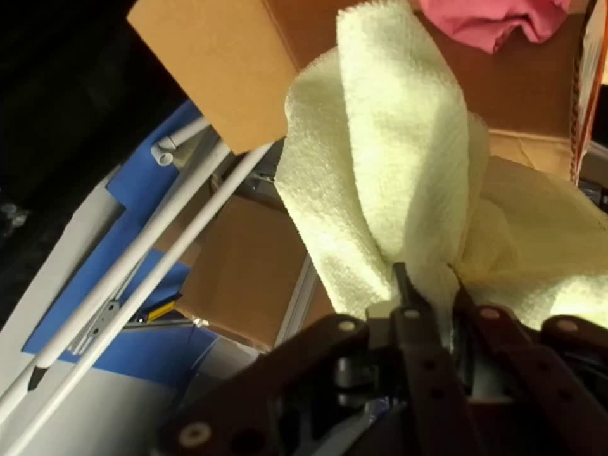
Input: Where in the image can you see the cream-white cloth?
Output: [402, 139]
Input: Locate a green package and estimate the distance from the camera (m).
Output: no green package in this image
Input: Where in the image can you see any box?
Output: [534, 95]
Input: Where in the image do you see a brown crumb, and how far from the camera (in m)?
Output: brown crumb not visible
